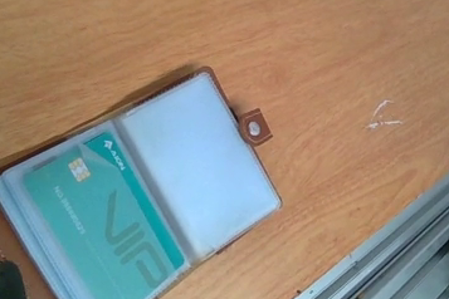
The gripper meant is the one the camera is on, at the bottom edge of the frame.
1. Does the teal card at pixel x=103, y=217 sit on the left-hand side of the gripper in this picture?
a) Yes
b) No
a
2. Relative to my fingertips, how far to the side is the wallet at pixel x=135, y=214?
a) 6 cm to the right
b) 6 cm to the left
b
3. How far ahead of your fingertips is the teal card at pixel x=103, y=217, counting only the way the gripper faces?
a) 13 cm
b) 8 cm
a
